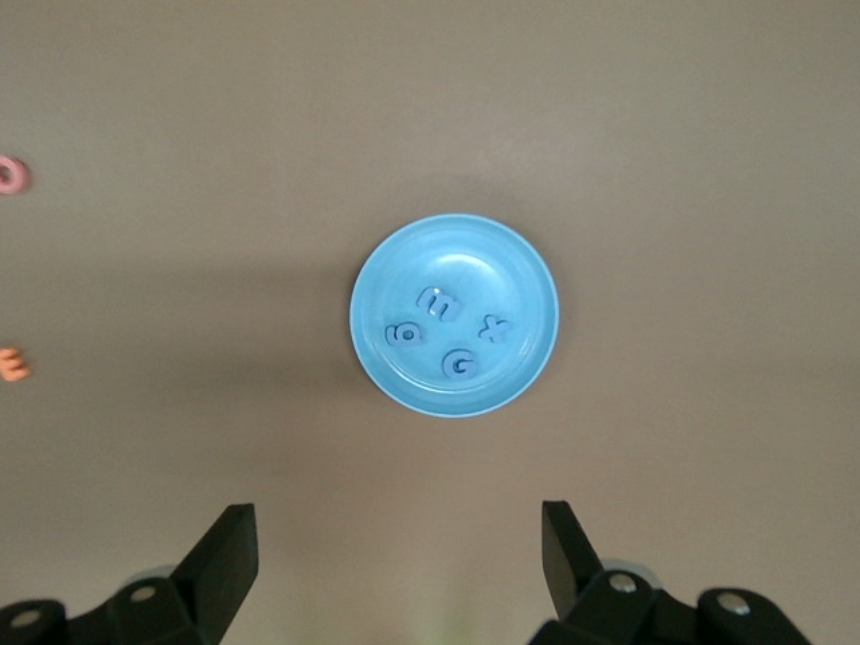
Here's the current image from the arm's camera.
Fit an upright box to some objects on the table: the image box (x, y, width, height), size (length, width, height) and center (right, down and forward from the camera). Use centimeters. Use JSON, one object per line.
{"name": "blue plate", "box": [351, 214, 208, 203], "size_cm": [19.4, 19.1, 2.1], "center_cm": [2.3, -0.5, 50.7]}

